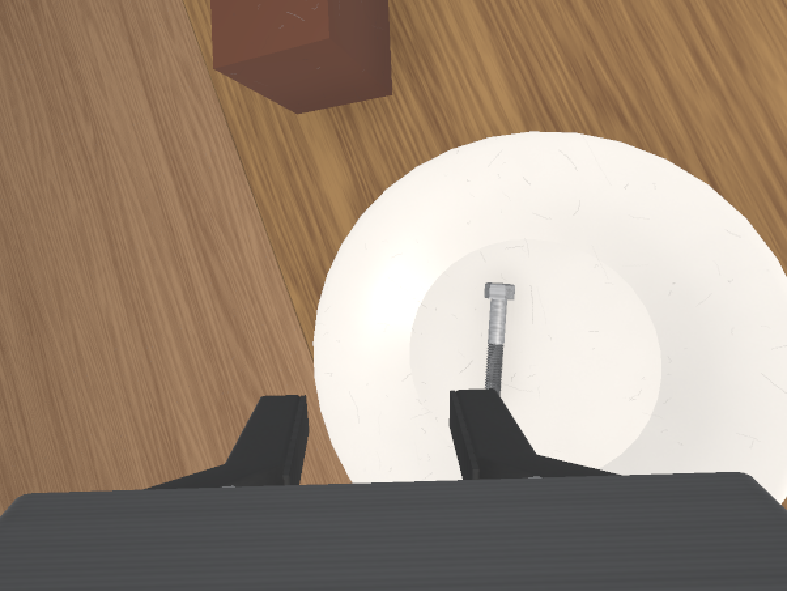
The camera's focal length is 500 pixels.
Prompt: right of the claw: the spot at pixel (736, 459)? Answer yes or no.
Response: yes

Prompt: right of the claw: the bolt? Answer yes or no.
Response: yes

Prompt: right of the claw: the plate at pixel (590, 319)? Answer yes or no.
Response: yes

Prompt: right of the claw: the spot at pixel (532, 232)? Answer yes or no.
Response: yes

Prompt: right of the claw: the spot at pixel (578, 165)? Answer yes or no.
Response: yes

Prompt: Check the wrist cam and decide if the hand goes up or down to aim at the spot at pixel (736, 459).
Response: down

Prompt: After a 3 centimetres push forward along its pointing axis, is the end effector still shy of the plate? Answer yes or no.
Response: yes

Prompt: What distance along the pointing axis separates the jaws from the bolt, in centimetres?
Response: about 7.2 centimetres

